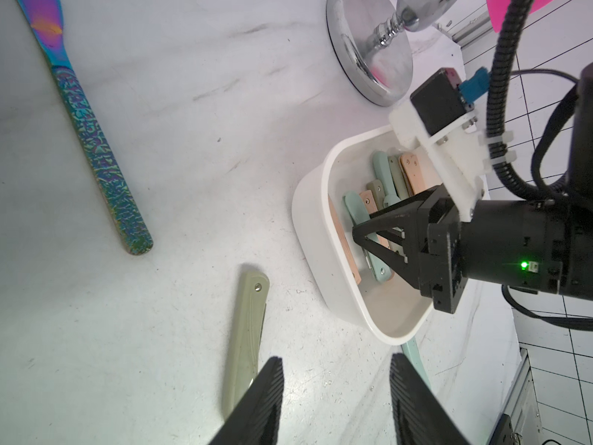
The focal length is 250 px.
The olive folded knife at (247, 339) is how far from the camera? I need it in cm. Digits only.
18.3
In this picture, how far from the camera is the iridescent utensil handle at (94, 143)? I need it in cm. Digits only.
15.8
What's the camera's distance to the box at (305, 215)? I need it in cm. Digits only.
19.3
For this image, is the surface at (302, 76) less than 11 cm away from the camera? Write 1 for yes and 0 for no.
0
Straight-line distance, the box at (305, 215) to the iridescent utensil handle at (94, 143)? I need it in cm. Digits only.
13.2
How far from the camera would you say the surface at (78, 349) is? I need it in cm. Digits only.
14.6
